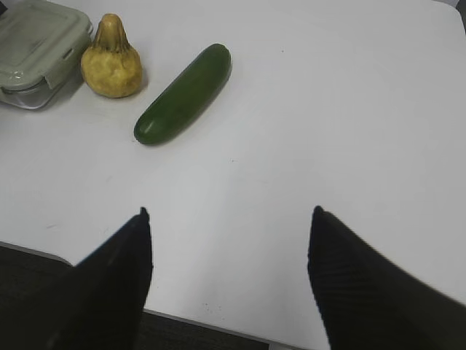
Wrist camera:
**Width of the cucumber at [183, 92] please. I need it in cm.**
4.9 cm

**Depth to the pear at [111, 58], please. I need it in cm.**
39.7 cm

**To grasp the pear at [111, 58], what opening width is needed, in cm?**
6.5 cm

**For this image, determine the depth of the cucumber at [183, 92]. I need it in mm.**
407 mm

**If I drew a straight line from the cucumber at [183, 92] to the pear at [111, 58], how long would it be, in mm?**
86 mm

